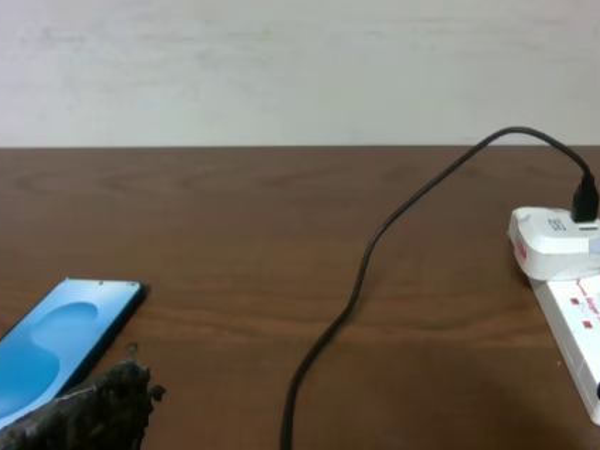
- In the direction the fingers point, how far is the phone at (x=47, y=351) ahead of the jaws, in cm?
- The phone at (x=47, y=351): 16.7 cm.
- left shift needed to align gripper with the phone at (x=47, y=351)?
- yes
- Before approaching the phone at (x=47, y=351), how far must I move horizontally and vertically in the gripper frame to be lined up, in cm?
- Go 20.8 cm to the left and 12.9 cm down.
